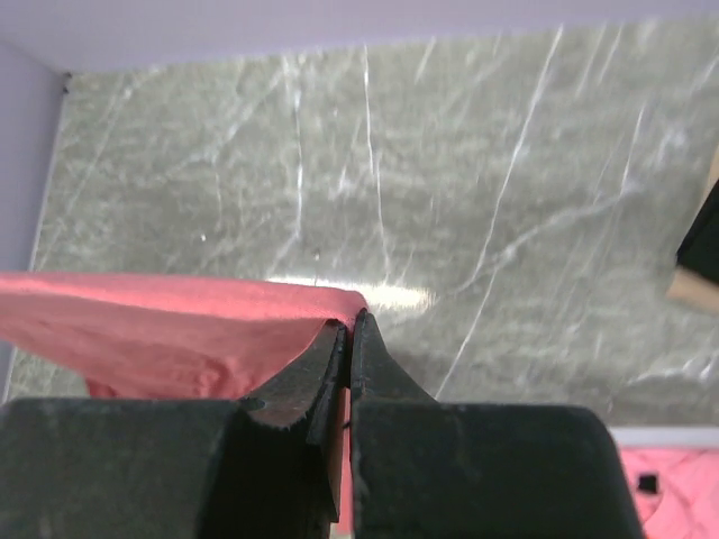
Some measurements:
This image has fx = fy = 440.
[INFO] camera range to the point at x=535, y=202: 491 millimetres
[INFO] depth reading for the point at x=38, y=173: 753 millimetres
[INFO] distance between the point at x=38, y=173 and the point at x=483, y=246: 755 millimetres
[INFO] more distant: the point at x=243, y=202 or the point at x=89, y=115: the point at x=89, y=115
[INFO] the point at x=535, y=202 / the point at x=355, y=256 distance: 217 millimetres
[INFO] camera-to-point at x=483, y=246 distance: 501 millimetres
[INFO] Euclidean distance the point at x=243, y=202 to the point at x=89, y=115: 354 millimetres
